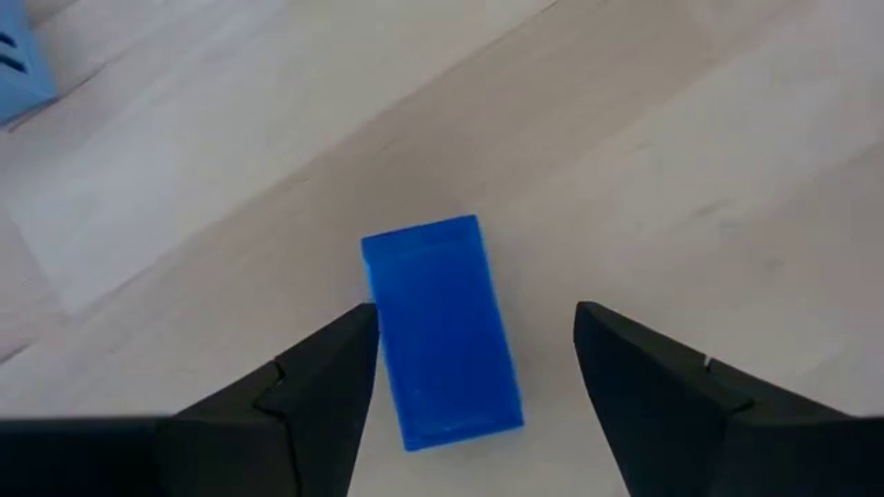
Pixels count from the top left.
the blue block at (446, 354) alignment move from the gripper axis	Left by 0.009 metres, then down by 0.018 metres.
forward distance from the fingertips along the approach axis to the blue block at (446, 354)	0.013 metres.
